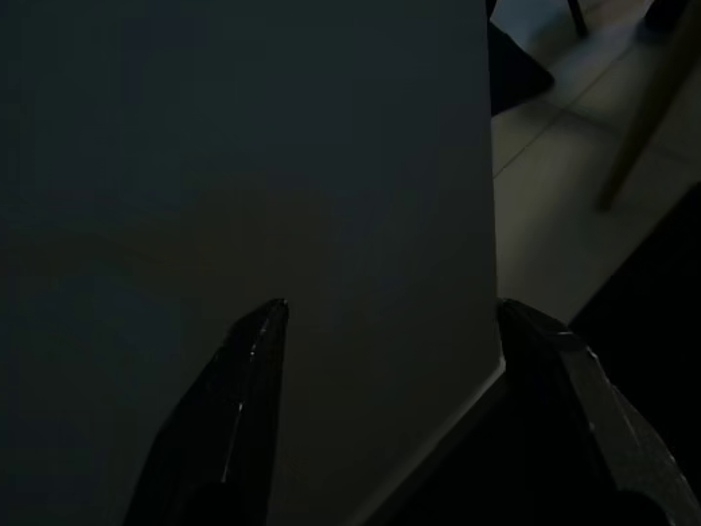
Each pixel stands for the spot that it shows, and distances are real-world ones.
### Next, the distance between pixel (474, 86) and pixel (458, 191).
The distance from pixel (474, 86) to pixel (458, 191) is 8.7 cm.

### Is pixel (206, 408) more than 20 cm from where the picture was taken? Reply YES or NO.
NO

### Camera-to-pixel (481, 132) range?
The range from the camera to pixel (481, 132) is 41.0 cm.

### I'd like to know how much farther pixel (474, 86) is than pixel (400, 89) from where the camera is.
Compared with pixel (400, 89), pixel (474, 86) is farther from the lens by 5.2 cm.

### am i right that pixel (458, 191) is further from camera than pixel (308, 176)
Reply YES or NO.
YES

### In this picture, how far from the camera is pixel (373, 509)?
Seen from the camera, pixel (373, 509) lies at a depth of 70.5 cm.

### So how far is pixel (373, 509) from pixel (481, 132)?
Measured in 3D, the distance from pixel (373, 509) to pixel (481, 132) is 51.6 cm.

